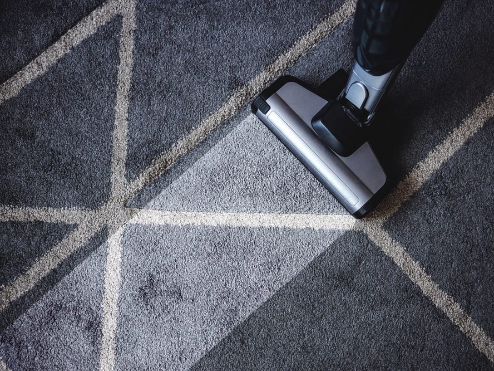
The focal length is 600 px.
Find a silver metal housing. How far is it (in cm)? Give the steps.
Position in the image: (317, 155)
Edge pixels: (271, 94), (370, 199)
Span in pixels = sqrt((370 - 271)**2 + (199 - 94)**2) = 144 px
Actual span ~ 22.5 cm
Distance = focal length * actual span / span in pixels = 600 * 22.5 / 144 = 93.8 cm
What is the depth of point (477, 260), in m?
0.959
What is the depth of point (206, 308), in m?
0.957
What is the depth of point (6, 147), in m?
1.000
